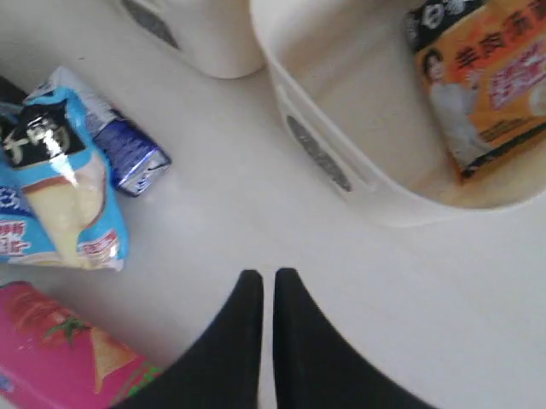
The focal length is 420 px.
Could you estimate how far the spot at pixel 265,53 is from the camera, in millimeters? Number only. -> 212
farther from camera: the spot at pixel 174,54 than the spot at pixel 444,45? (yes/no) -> yes
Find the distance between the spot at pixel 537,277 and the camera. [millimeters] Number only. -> 311
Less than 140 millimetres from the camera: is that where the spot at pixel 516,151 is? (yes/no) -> no
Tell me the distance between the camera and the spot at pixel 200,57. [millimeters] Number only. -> 314
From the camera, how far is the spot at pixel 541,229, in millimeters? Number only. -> 320
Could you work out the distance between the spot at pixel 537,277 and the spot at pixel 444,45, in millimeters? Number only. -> 182
